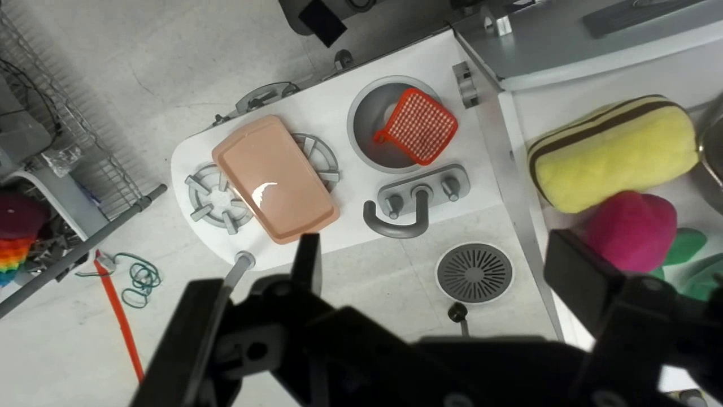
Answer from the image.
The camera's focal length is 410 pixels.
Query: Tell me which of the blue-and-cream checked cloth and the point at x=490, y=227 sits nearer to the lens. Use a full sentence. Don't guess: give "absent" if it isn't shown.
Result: absent
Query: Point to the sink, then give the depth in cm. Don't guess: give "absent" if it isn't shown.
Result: x=366, y=135, 72.7 centimeters
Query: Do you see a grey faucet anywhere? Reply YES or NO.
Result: YES
